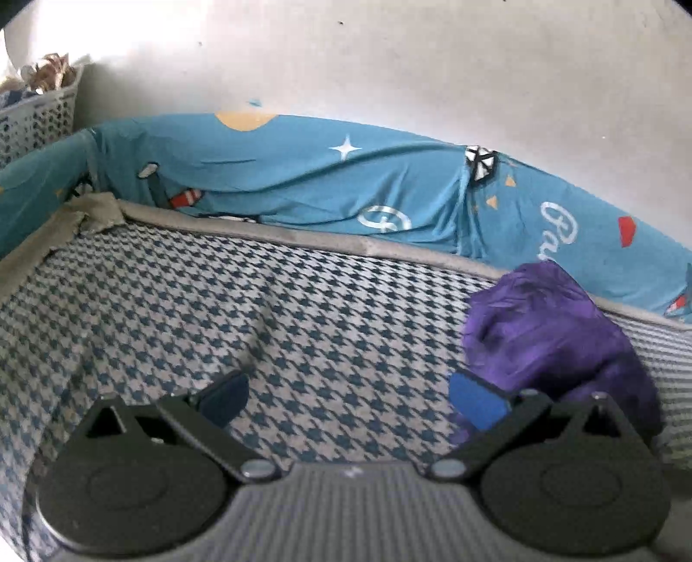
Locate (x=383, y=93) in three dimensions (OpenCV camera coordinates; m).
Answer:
(0.045, -0.323, 0.442)

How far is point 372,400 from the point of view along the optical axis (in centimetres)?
28.2

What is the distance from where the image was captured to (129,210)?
44.1 centimetres

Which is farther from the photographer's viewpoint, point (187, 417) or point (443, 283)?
point (443, 283)

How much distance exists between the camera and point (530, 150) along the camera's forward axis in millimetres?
455

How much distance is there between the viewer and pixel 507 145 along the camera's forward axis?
18.01 inches

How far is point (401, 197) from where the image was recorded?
450 millimetres

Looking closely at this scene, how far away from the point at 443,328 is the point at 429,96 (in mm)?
362

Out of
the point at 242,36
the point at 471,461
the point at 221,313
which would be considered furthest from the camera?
the point at 242,36

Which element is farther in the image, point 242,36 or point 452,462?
point 242,36

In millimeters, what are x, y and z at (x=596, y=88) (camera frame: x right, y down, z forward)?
(428, -369, 360)

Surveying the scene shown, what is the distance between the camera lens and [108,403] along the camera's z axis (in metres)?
0.070

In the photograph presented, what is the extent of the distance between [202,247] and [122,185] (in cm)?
25.3

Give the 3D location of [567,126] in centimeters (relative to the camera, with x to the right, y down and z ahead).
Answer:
(37.2, -29.8, 41.8)

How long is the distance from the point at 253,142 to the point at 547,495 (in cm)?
51.4

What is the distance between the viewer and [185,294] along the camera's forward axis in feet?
1.129

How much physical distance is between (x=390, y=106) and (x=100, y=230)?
20.25 inches

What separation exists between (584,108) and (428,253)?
0.409 metres

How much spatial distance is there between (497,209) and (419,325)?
230mm

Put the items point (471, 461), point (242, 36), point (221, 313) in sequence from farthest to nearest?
1. point (242, 36)
2. point (221, 313)
3. point (471, 461)

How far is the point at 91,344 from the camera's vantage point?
252mm

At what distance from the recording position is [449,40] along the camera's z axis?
1.225ft

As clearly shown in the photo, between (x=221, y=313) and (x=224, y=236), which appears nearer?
(x=221, y=313)
